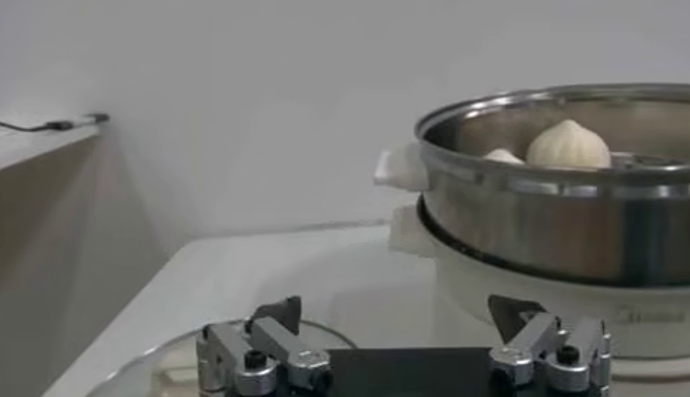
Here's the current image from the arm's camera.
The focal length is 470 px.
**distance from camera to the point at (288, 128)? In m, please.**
0.73

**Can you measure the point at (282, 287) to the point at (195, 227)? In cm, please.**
27

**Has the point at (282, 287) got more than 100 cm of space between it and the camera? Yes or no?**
No.

